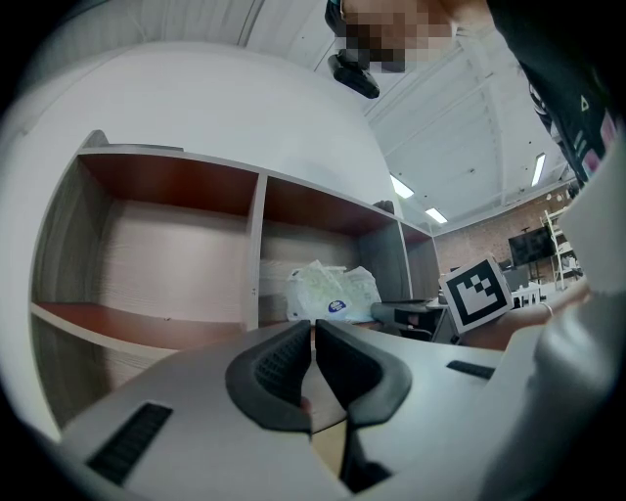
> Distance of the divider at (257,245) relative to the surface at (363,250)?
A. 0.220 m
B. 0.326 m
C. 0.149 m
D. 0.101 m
B. 0.326 m
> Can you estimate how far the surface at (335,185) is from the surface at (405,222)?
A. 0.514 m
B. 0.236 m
B. 0.236 m
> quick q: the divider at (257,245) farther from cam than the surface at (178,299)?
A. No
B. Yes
A. No
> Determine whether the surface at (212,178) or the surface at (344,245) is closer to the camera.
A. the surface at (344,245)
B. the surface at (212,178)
B. the surface at (212,178)
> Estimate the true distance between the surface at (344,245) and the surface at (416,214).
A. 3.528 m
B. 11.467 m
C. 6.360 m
A. 3.528 m
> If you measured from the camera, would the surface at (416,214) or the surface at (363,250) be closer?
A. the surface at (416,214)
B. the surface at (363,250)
B. the surface at (363,250)
